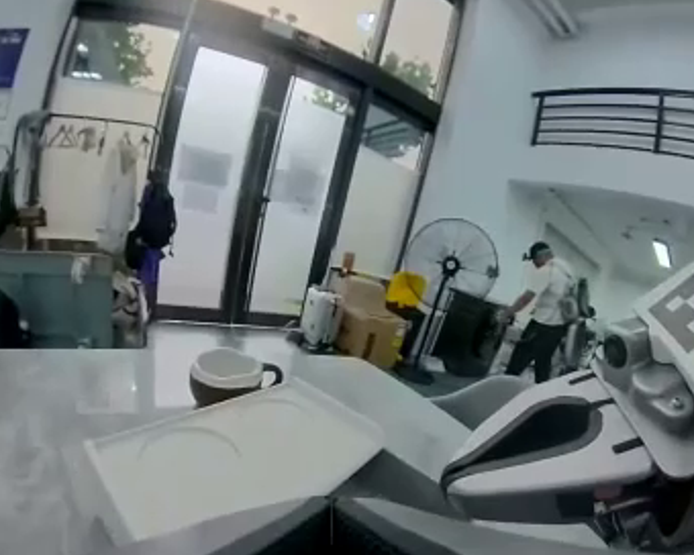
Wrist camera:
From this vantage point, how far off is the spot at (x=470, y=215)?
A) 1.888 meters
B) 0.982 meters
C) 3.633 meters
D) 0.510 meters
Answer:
C
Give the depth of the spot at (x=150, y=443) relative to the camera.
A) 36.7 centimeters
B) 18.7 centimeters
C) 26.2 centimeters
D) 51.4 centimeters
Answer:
B
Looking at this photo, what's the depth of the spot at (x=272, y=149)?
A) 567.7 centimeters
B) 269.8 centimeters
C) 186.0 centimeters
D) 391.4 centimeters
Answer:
B
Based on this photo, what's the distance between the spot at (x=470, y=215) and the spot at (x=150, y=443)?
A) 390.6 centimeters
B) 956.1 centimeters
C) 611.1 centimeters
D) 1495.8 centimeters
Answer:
A
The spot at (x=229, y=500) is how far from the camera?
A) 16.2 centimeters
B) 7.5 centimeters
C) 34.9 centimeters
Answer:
A
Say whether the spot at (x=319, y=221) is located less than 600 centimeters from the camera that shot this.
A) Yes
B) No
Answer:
A
